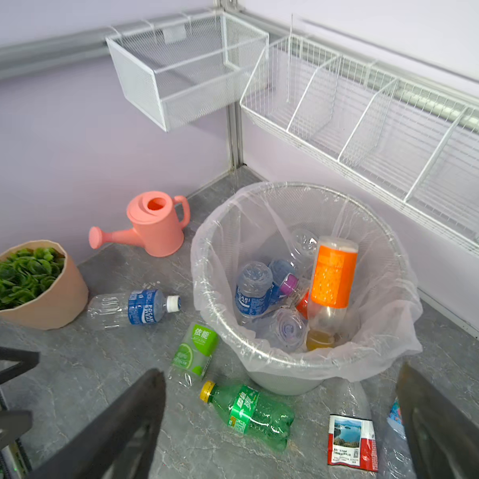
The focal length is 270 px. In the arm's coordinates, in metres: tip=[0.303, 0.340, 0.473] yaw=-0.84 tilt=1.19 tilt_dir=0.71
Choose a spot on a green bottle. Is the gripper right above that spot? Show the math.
Green bottle: pixel (262, 418)
Spot straight below the gripper: (261, 465)
Gap right in the image ~ -0.001 m
Gap up in the image ~ 0.053 m
Image right, in the arm's axes = (cos(yaw), sin(yaw)) = (cos(-0.84), sin(-0.84)) = (0.667, -0.745)
Image up, in the arm's axes = (-sin(yaw), cos(yaw)) = (0.745, 0.667)
Move = gap right * image right + gap up * image up = -0.001 * (0.667, -0.745) + 0.053 * (0.745, 0.667) = (0.039, 0.036) m
Target = tip + move = (0.303, 0.340) + (0.039, 0.036) = (0.342, 0.376) m
Distance to move = sqrt(0.039**2 + 0.036**2) = 0.053 m
Lined up (within 0.02 m)? 0.053 >= 0.02, so no
